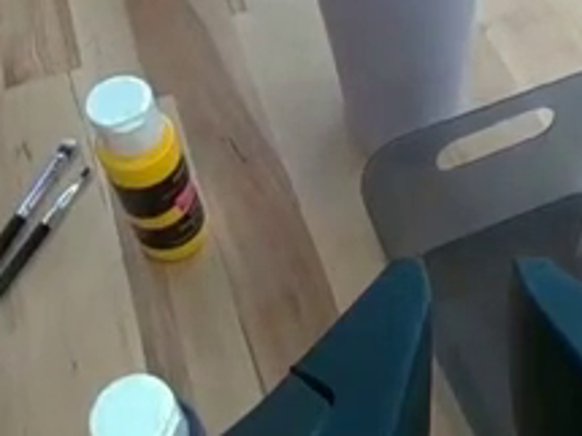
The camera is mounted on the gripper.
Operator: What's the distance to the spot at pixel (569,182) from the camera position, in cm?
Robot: 40.4
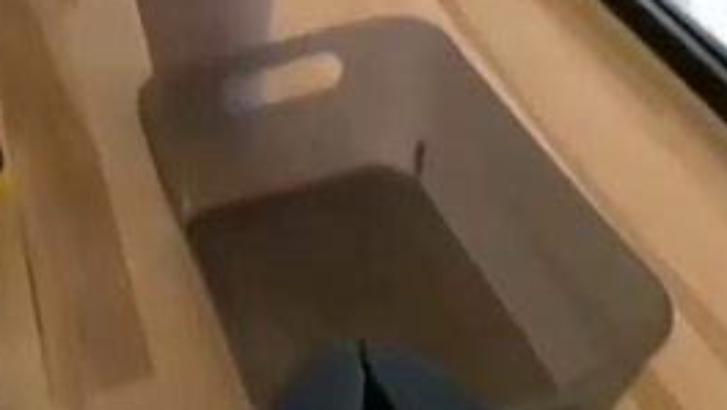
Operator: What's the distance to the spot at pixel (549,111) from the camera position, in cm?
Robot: 49.0
